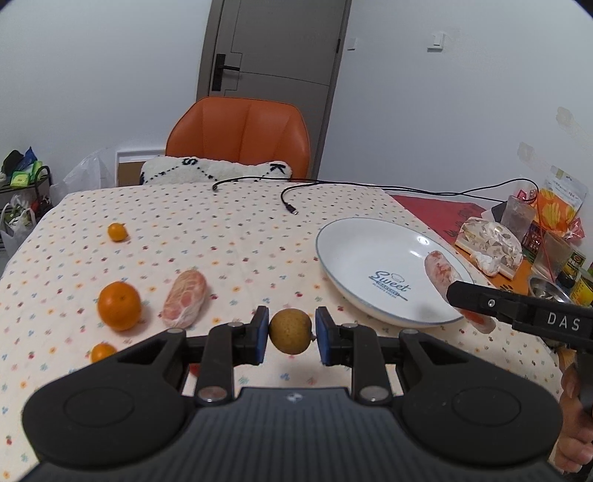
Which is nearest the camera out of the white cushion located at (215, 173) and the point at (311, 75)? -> The white cushion located at (215, 173).
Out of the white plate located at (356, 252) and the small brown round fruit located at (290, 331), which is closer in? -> The small brown round fruit.
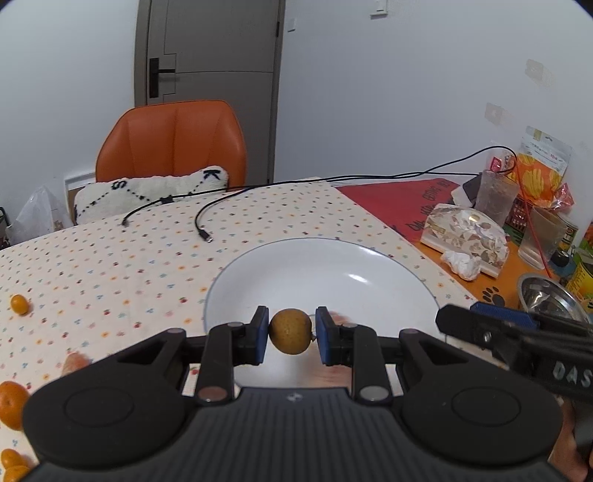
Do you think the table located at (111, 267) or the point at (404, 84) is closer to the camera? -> The table located at (111, 267).
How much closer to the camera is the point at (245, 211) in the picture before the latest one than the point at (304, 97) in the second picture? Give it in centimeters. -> 91.4 cm.
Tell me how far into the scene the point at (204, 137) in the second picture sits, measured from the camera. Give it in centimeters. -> 73.5 cm.
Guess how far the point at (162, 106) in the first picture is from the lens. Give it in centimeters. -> 134.2 cm.
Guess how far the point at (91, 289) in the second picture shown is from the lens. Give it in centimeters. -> 25.7 cm.
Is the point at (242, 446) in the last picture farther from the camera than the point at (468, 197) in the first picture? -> Nope.
